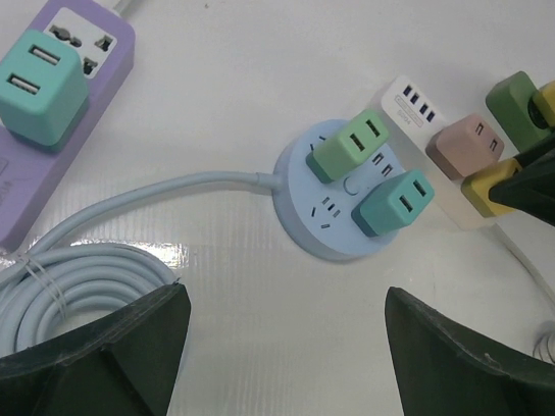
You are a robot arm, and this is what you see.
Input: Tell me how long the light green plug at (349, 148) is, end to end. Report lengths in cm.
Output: About 5.7 cm.
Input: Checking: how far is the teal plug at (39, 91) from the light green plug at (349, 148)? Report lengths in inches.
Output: About 6.5 in.
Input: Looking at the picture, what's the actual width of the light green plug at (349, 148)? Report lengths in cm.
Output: About 2.4 cm.
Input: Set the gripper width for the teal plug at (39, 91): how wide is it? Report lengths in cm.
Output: About 4.4 cm.
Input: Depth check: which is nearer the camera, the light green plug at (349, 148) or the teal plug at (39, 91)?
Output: The teal plug.
